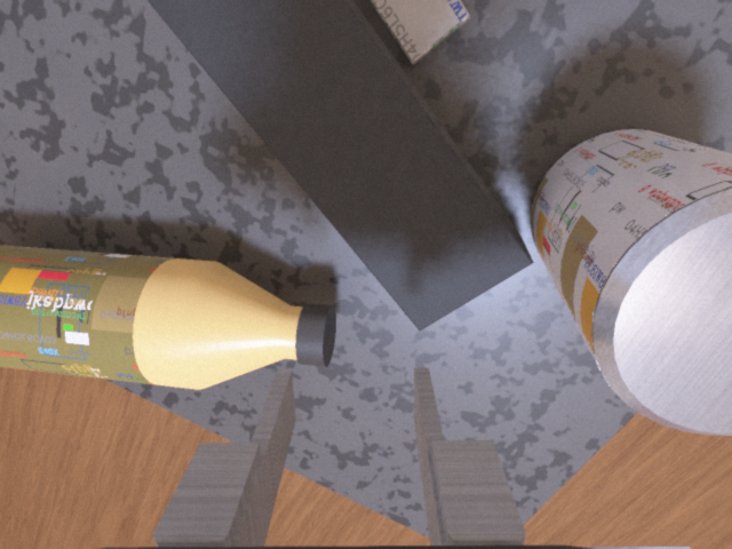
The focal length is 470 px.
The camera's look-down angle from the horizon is 65 deg.
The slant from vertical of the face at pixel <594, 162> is 0 deg.
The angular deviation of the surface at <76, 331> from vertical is 74 deg.
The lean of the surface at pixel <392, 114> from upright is 90 deg.
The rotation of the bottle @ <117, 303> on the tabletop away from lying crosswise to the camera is 1 deg.
